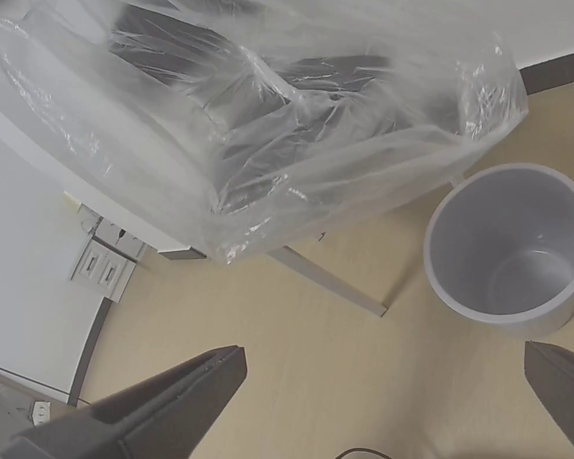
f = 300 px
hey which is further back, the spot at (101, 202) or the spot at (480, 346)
The spot at (101, 202).
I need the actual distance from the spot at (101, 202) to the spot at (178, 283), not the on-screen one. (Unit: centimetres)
57.9 centimetres.
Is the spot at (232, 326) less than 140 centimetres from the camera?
Yes.
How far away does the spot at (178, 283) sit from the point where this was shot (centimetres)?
170.2 centimetres.
